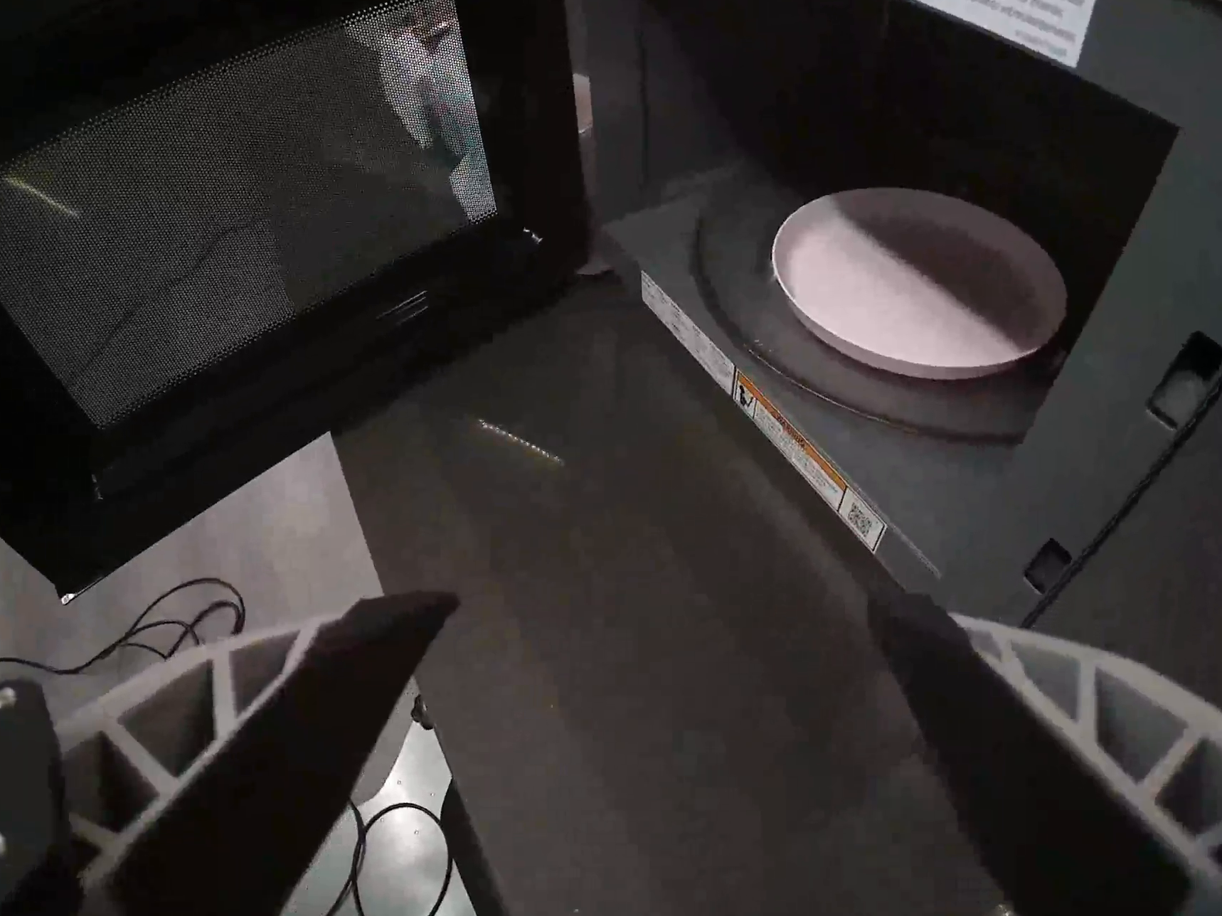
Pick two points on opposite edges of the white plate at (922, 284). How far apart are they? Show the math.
True size ≈ 18.2 cm
Opposite edges: (772, 250), (1063, 317)
Size in the image = √((1063 − 772)² + (317 − 250)²) = 299 px
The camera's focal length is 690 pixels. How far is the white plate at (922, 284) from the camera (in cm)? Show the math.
Depth = focal length × true size / size in the image = 690 × 18.2 / 299 = 42.0 cm
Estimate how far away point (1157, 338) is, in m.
0.18
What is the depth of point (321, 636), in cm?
8.5
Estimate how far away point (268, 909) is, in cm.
6.7
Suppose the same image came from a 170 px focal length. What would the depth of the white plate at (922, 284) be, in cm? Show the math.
Depth = focal length × true size / size in the image = 170 × 18.2 / 299 = 10.3 cm
